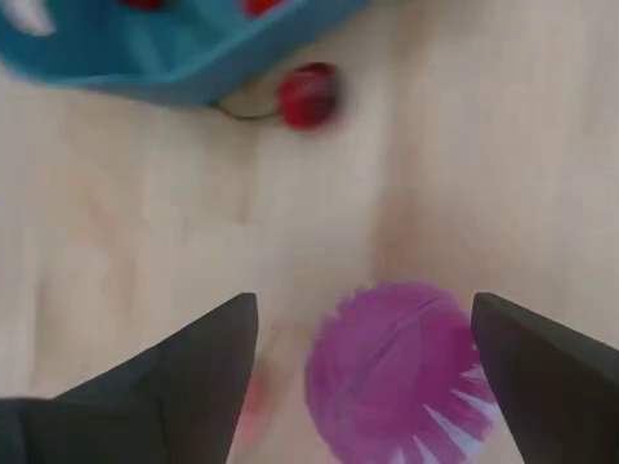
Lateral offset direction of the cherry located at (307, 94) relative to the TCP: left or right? left
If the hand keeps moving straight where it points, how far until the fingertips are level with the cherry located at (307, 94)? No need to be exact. 2 inches
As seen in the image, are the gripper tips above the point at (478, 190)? no
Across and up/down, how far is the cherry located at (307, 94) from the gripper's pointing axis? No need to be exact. left by 1 inch; up by 2 inches
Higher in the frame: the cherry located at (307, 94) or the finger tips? the cherry located at (307, 94)
